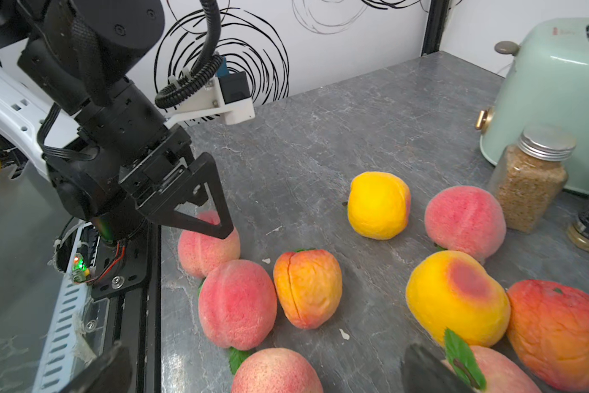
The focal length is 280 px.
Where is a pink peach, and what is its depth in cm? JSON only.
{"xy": [239, 297], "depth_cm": 25.6}
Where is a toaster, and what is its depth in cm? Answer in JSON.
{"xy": [576, 84], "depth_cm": 29.8}
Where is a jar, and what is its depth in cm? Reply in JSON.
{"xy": [529, 177], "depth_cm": 29.2}
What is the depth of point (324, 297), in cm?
26.6
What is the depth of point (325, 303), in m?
0.27
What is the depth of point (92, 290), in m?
0.36
